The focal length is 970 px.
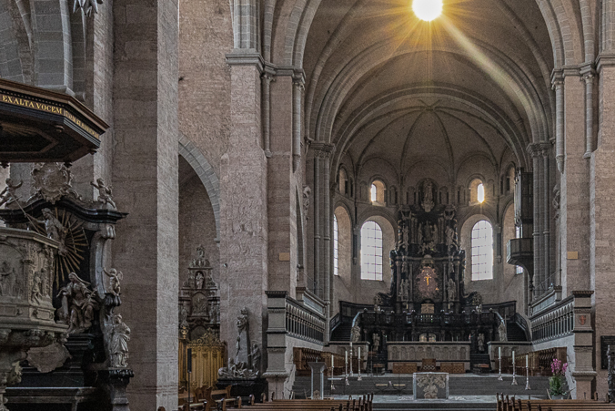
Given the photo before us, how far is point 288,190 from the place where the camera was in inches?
1091

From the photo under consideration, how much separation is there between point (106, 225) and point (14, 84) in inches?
185

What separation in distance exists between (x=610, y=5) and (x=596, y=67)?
1.69 m

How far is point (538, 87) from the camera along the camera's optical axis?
35.0 m

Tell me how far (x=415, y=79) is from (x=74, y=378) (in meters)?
30.7

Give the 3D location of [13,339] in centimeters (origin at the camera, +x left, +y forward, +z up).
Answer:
(268, 917, -123)

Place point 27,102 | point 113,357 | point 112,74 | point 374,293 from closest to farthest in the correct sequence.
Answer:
point 27,102 → point 113,357 → point 112,74 → point 374,293

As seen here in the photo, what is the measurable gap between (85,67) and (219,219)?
11.9 metres

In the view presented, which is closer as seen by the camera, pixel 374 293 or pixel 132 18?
pixel 132 18

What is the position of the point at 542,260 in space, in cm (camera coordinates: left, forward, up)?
(-901, 3630, -209)

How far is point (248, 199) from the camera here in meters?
26.1

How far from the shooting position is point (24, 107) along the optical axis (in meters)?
9.28

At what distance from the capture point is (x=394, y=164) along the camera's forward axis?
50205mm

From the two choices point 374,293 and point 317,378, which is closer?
point 317,378

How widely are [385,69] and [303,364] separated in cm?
1603

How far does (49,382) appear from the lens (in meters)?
13.4

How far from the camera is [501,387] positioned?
89.3ft

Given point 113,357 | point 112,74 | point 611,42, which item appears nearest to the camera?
point 113,357

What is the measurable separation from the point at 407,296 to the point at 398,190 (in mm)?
7982

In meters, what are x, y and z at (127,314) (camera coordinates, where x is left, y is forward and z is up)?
(2.72, 15.13, -1.68)

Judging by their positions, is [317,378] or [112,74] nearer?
[112,74]

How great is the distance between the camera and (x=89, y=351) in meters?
13.4

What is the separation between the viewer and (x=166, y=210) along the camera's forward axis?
15.9 metres
